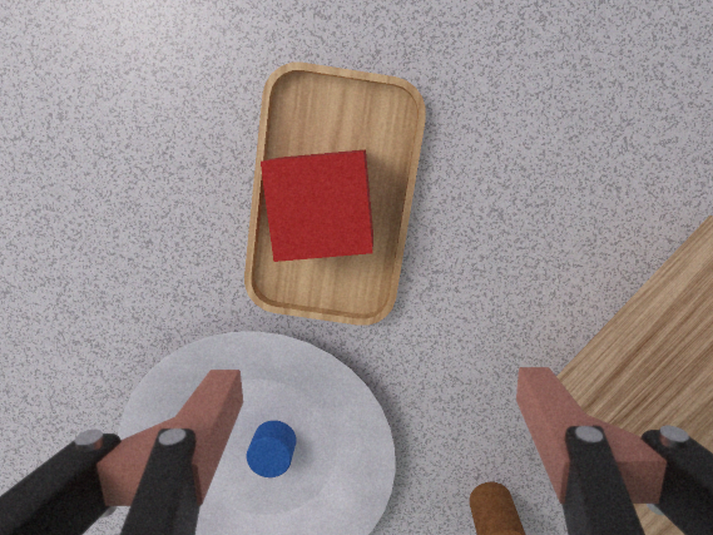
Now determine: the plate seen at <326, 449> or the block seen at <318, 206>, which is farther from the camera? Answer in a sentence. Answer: In this photo, of the plate seen at <326, 449> and the block seen at <318, 206>, the more distant one is the plate.
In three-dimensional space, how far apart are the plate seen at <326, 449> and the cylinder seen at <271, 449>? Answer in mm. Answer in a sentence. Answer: The actual distance between the plate seen at <326, 449> and the cylinder seen at <271, 449> is close to 41 millimetres.
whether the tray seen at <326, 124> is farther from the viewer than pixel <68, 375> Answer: No.
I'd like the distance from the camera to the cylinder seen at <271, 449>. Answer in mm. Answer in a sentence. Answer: Measured from the camera, the cylinder seen at <271, 449> is 336 millimetres away.
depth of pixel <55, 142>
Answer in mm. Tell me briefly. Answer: The distance between the lens and pixel <55, 142> is 323 millimetres.
